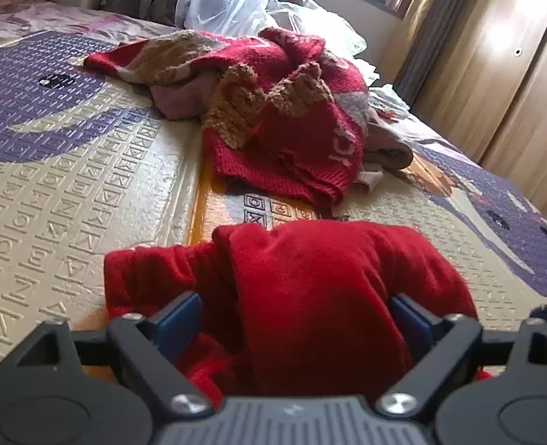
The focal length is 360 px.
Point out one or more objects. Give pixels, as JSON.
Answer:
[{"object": "red garment", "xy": [316, 284]}]

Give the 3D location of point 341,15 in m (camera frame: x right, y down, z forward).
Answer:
(0.375, -1.179, 1.771)

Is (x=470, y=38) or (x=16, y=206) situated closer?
(x=16, y=206)

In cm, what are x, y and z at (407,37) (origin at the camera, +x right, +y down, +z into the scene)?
(75.1, -104.9, 174.0)

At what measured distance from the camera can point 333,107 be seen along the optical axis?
421 mm

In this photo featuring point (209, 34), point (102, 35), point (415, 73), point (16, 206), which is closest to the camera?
point (16, 206)

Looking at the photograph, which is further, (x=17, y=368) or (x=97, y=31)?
(x=97, y=31)

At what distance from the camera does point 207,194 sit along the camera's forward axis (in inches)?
12.09

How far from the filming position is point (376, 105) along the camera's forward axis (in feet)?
3.499

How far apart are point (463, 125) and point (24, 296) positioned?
1761 millimetres

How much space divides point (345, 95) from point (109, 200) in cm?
34.7

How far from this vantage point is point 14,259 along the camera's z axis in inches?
6.71

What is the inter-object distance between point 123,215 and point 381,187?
32.7cm

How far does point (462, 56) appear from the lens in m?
1.560

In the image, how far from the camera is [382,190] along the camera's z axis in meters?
0.445

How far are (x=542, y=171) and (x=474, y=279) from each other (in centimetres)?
106.4

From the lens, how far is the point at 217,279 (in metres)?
0.176

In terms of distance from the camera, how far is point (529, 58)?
111.8cm
